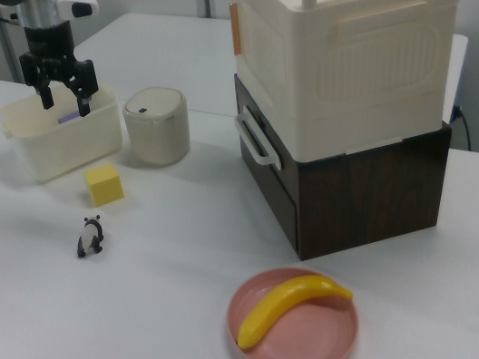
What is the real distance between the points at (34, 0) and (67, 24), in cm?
7.5
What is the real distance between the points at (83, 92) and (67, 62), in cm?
5.9
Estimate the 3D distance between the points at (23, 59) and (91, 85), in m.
0.133
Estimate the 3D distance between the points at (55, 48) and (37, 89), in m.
0.118
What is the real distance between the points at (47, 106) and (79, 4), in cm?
21.9
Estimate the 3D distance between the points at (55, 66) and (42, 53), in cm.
3.8
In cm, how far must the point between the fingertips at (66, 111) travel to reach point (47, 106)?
4.0
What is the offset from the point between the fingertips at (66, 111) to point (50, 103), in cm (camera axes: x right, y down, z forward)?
-3.4, -1.4, 1.7
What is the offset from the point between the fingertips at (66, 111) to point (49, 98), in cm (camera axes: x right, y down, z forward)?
-3.4, -2.4, 1.2
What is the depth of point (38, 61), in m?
0.952
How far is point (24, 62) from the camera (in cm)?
96.9
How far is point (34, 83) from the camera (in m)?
0.994
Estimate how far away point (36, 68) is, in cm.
99.3
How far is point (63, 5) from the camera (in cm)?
87.0
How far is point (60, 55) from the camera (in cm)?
91.0
